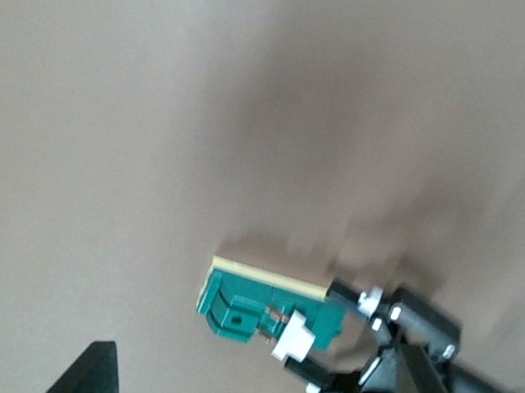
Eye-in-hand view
[INFO] gripper tip distance to the load switch near 263,309: 227 mm
